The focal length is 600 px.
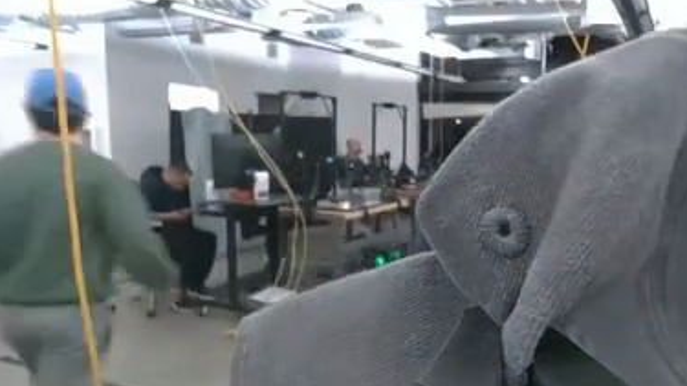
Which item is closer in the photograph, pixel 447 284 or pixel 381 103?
pixel 447 284

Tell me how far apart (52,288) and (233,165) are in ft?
10.310

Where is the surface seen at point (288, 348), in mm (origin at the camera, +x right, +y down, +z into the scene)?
(-11, 33, 126)

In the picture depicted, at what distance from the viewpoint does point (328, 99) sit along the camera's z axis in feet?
17.812

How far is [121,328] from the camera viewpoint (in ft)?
15.545

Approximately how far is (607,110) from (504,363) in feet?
0.167

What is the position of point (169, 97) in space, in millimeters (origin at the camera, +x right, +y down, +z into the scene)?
(-1478, -818, 5508)

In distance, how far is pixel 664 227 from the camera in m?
0.107

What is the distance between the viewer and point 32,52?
214.78 inches

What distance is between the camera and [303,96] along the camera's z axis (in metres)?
5.408

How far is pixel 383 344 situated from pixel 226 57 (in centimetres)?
560.3

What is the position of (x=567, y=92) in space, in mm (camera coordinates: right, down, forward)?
(42, -19, 108)

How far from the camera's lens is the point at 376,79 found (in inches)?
213.24

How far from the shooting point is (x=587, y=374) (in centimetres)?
7.2

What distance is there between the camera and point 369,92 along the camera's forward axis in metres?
5.426

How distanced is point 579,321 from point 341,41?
5.296 meters

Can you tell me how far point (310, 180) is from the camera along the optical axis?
5.075 metres

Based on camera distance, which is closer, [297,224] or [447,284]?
[447,284]

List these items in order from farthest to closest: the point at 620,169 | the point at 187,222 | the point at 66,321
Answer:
the point at 187,222 → the point at 66,321 → the point at 620,169

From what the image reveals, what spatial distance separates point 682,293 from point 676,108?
3.6 cm

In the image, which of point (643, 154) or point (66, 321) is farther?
point (66, 321)

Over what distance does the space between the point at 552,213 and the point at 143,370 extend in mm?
4189

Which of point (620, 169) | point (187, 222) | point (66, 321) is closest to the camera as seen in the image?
point (620, 169)
